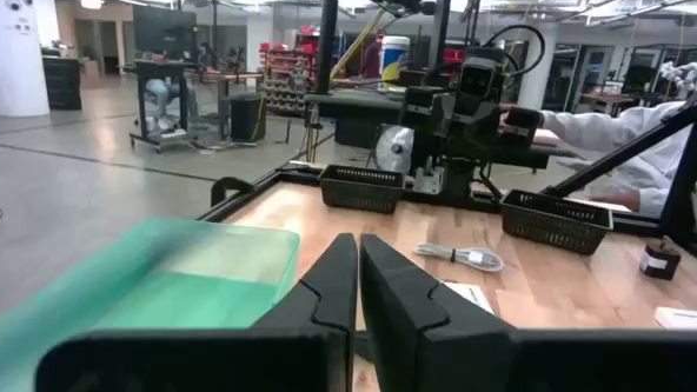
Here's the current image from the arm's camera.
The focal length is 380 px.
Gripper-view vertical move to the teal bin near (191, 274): down
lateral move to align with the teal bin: 5 inches left
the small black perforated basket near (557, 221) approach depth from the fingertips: 13 inches
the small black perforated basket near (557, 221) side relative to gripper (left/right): right
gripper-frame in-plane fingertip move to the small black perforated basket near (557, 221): 11 inches right / 6 inches down
